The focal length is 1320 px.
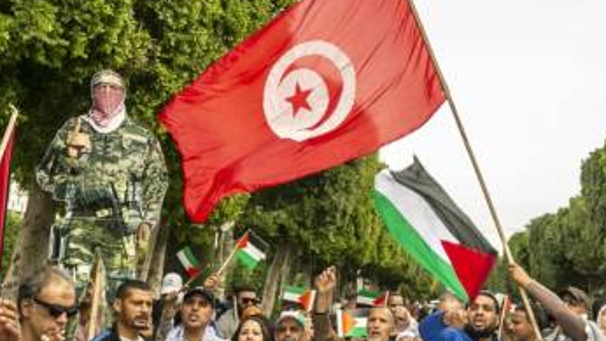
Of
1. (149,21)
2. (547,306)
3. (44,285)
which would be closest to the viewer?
(44,285)

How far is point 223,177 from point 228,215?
60.3ft

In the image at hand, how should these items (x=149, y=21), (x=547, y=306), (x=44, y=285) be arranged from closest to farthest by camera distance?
(x=44, y=285) < (x=547, y=306) < (x=149, y=21)

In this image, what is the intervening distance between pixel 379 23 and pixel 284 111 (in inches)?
37.4

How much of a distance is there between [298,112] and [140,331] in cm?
263

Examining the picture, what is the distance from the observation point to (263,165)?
9.56m

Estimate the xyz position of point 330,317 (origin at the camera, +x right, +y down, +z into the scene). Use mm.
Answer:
(204, 1107, 9954)

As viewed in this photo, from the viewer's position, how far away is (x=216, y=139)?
383 inches

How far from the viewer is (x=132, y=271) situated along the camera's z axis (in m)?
10.3

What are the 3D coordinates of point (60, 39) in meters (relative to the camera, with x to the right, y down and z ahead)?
(-3.07, -1.66, 16.94)

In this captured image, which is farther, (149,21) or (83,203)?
(149,21)

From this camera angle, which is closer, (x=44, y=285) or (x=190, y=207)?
(x=44, y=285)

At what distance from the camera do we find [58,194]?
33.0ft

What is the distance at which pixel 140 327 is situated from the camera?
744cm

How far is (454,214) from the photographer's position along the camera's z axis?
31.8ft

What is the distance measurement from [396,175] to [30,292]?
4.19 meters

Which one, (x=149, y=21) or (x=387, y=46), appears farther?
(x=149, y=21)

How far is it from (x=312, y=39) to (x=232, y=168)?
1111 millimetres

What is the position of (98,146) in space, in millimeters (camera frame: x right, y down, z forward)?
(-1542, -185, 10099)

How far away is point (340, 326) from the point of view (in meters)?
16.5

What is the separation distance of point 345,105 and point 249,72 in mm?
765

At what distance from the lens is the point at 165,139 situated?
23157 millimetres

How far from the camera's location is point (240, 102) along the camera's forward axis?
9703 millimetres
